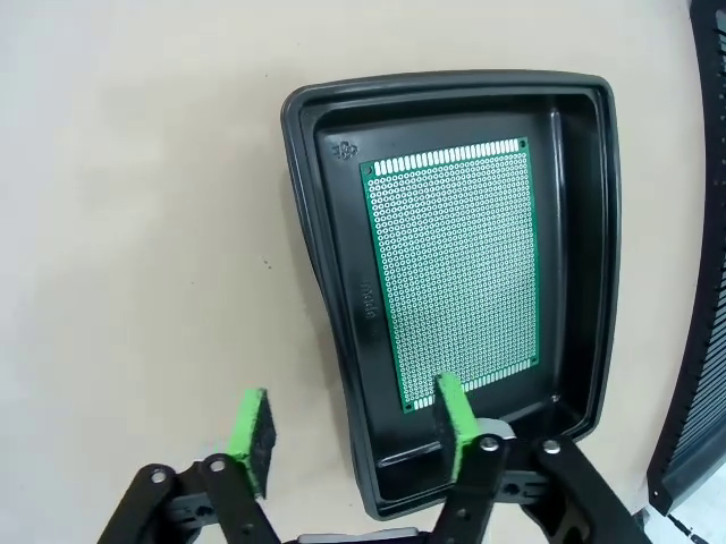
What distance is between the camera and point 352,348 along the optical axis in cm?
14.2

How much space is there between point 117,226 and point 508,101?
0.521 feet

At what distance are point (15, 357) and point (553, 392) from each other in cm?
27.3

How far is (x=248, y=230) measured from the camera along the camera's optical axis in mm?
147

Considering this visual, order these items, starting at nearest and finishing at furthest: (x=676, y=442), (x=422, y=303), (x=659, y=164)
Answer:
(x=422, y=303) < (x=659, y=164) < (x=676, y=442)

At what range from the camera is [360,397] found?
0.487 ft

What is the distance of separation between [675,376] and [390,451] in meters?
0.254

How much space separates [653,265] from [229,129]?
249 millimetres

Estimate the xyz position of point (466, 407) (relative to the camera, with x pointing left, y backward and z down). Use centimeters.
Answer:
(-3.2, -11.9, 4.0)

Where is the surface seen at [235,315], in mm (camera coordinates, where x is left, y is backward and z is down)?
(49, -154, 15)

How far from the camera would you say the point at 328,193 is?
0.148 meters

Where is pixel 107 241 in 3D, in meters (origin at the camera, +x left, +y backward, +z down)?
(0.095, -0.133, -0.013)

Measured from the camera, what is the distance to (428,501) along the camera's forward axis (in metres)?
0.176

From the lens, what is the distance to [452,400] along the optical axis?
0.406 ft

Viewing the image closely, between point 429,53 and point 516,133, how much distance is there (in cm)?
5.1

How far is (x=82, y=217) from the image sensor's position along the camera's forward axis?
12.7 cm

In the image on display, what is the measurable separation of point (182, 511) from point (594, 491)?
10.3 centimetres

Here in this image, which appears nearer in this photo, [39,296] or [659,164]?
[39,296]

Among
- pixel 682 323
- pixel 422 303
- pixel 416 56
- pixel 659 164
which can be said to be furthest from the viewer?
pixel 682 323

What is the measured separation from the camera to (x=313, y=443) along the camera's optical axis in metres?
0.180

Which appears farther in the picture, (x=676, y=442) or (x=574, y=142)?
(x=676, y=442)

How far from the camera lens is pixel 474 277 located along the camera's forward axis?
0.175 m

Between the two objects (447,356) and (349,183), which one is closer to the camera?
(349,183)
